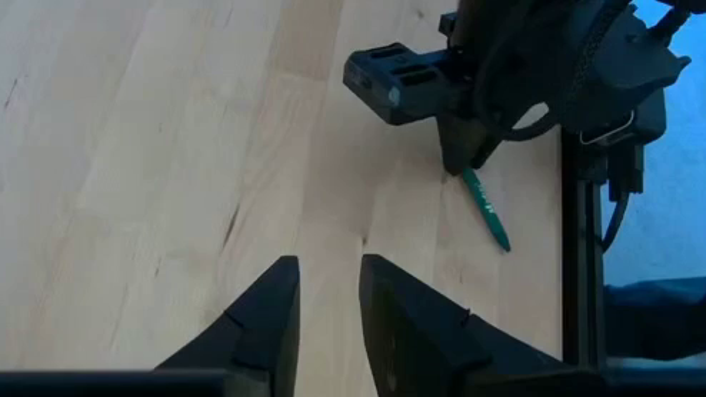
Operator: How far does the dark green crayon sit to either side of the jaws in inches? Return JSON. Positive means right.
Robot: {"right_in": 4.8}
Operator: Along the approach direction, how far is the dark green crayon past the fingertips in inches? Return JSON.
Robot: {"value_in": 8.8}
